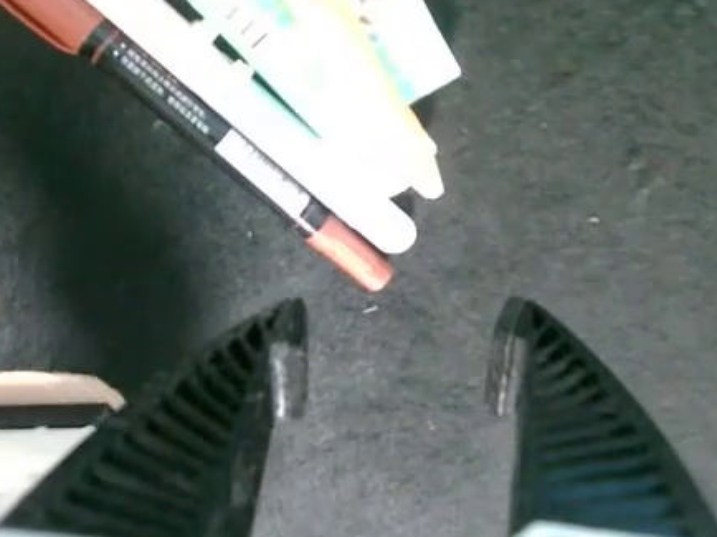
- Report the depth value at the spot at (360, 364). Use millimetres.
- ~251 mm
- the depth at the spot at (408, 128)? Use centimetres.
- ~20.0 cm
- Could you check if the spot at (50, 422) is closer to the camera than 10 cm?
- nope
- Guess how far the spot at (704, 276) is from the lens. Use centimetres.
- ~24.7 cm
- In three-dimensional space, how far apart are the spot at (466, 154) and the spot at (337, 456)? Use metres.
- ~0.115 m
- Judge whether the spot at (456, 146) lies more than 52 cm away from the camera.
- nope
